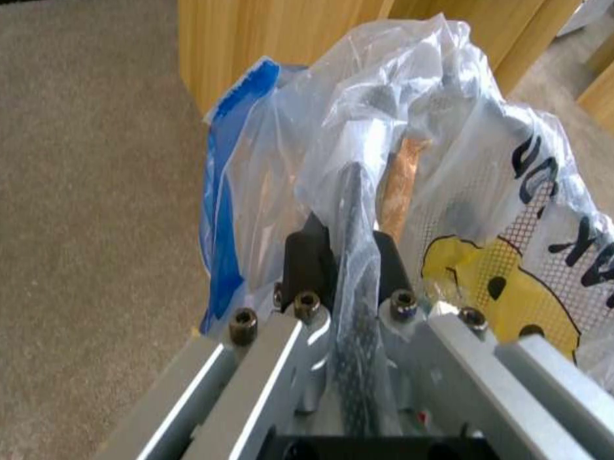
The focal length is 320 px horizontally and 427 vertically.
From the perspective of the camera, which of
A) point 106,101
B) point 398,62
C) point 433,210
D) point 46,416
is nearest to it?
point 398,62

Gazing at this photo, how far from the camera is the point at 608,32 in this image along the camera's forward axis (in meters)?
1.57

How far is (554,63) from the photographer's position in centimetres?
124.9

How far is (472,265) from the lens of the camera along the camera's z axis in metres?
0.22

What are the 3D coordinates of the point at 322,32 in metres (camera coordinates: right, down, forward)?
(0.015, -0.150, 0.320)

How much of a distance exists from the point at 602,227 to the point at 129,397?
49.3cm

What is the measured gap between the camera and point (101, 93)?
58.0 centimetres

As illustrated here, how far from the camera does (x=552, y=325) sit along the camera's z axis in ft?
0.66

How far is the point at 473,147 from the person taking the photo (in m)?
0.18

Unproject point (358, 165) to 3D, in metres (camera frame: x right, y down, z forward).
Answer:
(0.019, -0.018, 0.117)

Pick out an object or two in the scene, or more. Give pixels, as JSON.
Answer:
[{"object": "crinkly plastic liner", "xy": [410, 123]}]

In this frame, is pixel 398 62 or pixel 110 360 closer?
pixel 398 62

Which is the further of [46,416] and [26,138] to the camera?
[26,138]

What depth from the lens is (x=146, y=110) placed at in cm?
59.4

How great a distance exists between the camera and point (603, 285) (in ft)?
0.61

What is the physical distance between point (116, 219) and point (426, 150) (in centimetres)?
49.2

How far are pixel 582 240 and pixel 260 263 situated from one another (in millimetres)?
188

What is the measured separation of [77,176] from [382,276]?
568 mm
